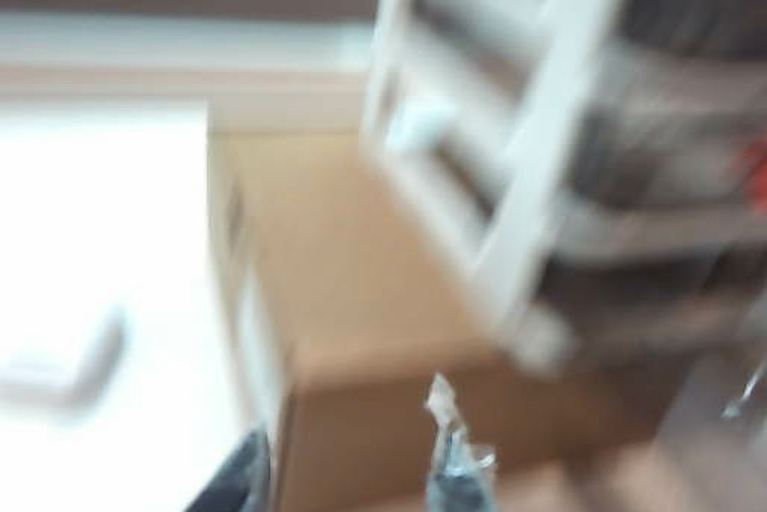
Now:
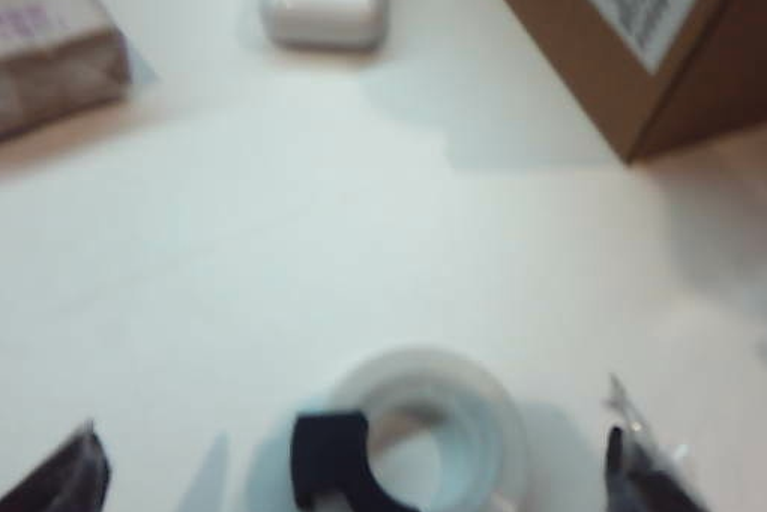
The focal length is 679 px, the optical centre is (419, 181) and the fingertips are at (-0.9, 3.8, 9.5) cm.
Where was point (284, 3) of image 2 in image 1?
[5, 379]
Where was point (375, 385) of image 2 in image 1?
out of view
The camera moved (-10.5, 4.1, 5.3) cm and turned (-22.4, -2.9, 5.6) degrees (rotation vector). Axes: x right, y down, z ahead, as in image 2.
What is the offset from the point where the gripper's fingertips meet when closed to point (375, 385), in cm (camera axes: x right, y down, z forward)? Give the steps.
In image 1: out of view, so can't triangulate
Estimated depth ~ 15.7 cm
Right of the camera = (x - centre x) * depth / focal length = (375 - 419) * 15.7 / 679 = -1.0 cm
Down from the camera = (y - centre y) * depth / focal length = (385 - 181) * 15.7 / 679 = 4.7 cm
From the fingertips = (right, down, depth) - fingertips = (-1.0, 4.7, 15.7) - (-0.9, 3.8, 9.5) = (-0.1, 0.9, 6.2) cm
If I closed now, would that point be between the fingertips? no
